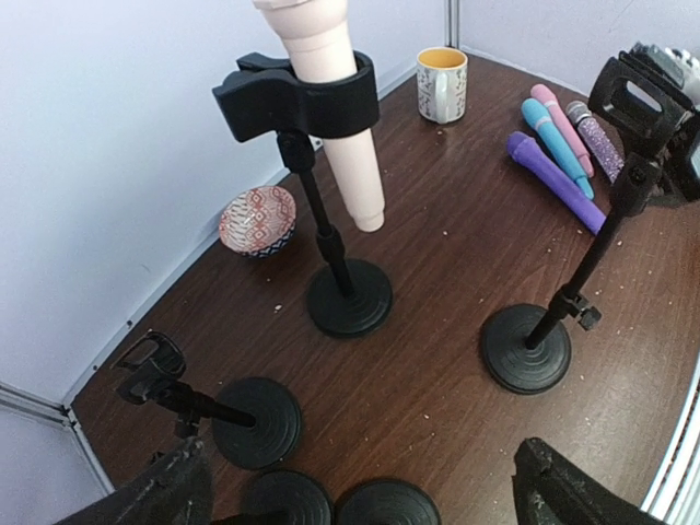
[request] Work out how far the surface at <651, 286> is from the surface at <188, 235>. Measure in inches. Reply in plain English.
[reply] From the surface at <651, 286> to the surface at <188, 235> it is 28.0 inches.
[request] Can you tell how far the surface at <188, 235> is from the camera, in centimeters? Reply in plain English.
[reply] The camera sees the surface at <188, 235> at a depth of 55.3 centimeters.
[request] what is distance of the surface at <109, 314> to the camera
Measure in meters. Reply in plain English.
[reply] Seen from the camera, the surface at <109, 314> lies at a depth of 0.492 meters.
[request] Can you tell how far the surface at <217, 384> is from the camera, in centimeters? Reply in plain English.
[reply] Seen from the camera, the surface at <217, 384> lies at a depth of 44.0 centimeters.
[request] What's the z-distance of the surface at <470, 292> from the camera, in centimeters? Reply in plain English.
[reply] The camera sees the surface at <470, 292> at a depth of 45.5 centimeters.
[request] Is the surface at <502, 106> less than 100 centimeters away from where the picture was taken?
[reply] Yes
